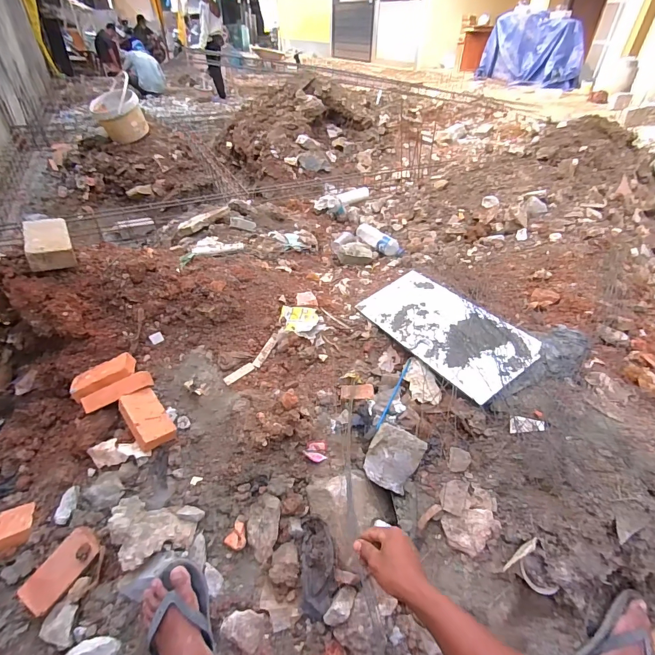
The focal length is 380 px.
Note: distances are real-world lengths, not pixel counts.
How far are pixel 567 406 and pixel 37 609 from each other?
1230 mm

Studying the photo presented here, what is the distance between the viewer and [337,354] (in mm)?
1088

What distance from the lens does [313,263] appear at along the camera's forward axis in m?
1.552

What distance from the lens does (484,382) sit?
90.2 centimetres

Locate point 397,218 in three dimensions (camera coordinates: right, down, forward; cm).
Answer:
(33.6, -52.5, 181.4)

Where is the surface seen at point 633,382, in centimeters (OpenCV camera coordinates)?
(74.5, 13.4, 91.2)

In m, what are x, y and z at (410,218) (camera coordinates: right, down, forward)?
(0.385, -0.503, 1.741)

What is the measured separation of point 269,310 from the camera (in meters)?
1.169

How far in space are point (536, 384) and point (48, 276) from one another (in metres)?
1.331

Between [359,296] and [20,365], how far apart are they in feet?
3.986

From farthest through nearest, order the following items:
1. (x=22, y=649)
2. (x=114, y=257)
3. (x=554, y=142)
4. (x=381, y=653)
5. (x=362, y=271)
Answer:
(x=554, y=142), (x=362, y=271), (x=114, y=257), (x=22, y=649), (x=381, y=653)

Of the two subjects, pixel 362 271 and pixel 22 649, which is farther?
pixel 362 271

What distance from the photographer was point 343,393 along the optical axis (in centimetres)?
100.2

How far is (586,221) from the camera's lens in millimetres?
1397

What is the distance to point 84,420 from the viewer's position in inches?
38.05

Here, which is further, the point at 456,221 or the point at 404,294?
the point at 456,221

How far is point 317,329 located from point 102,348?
633 mm

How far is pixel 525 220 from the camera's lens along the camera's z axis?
4.598 ft

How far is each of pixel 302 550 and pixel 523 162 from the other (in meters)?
1.829

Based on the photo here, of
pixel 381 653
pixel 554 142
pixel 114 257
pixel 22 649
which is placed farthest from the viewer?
pixel 554 142

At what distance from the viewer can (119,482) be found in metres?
0.912

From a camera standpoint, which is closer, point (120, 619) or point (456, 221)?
point (120, 619)

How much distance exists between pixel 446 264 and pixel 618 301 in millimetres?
528
